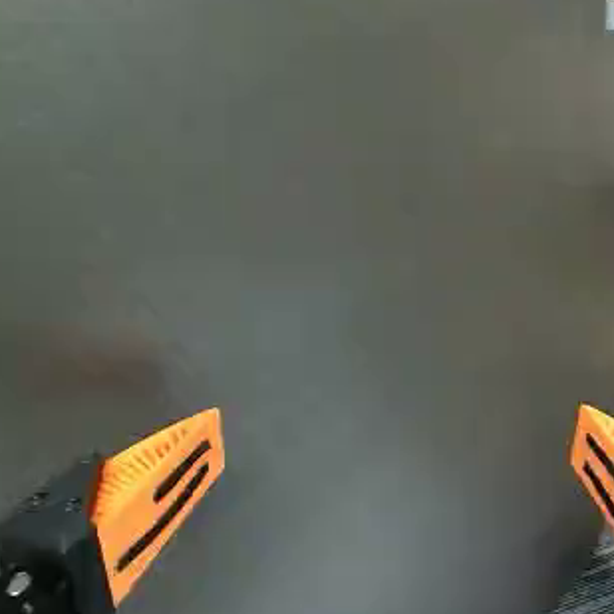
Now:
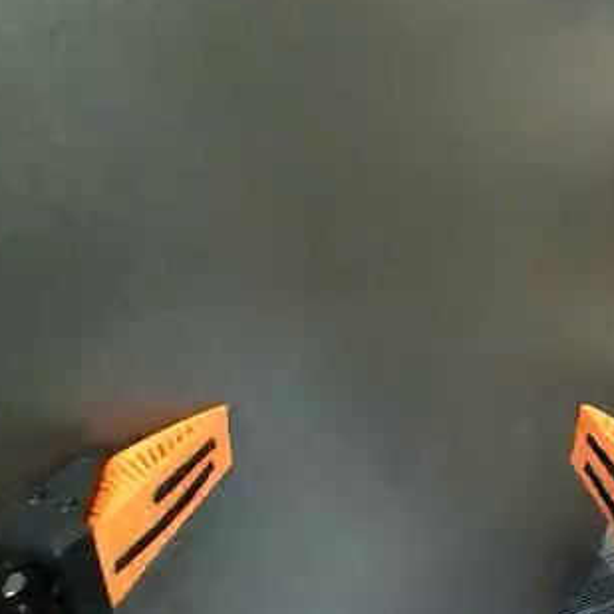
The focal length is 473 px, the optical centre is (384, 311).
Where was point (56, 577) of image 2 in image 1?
on the gripper
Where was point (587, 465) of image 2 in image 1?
on the gripper
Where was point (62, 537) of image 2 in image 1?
on the gripper
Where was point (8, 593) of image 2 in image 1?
on the gripper
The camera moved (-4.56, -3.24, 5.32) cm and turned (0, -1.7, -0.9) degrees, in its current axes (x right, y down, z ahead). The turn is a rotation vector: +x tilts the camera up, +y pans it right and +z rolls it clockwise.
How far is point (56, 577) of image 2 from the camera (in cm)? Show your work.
In image 1: it moves with the camera, so can't triangulate
Estimated depth: about 10.6 cm
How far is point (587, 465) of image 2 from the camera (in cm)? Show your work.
In image 1: it moves with the camera, so can't triangulate
Estimated depth: about 17.3 cm
